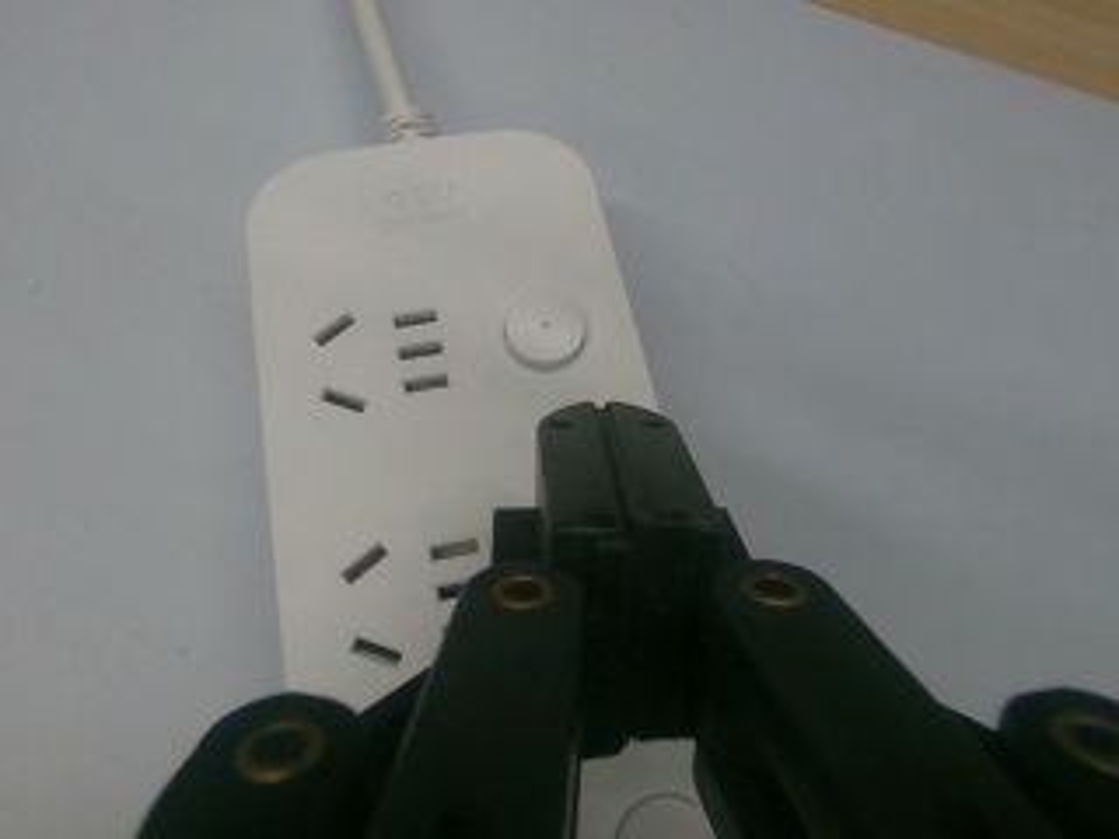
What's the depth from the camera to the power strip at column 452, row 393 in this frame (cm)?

~13.0 cm.

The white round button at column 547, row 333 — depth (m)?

~0.134 m.

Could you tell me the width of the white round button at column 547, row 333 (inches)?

~0.5 in.

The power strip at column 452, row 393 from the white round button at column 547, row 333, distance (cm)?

~2.0 cm.

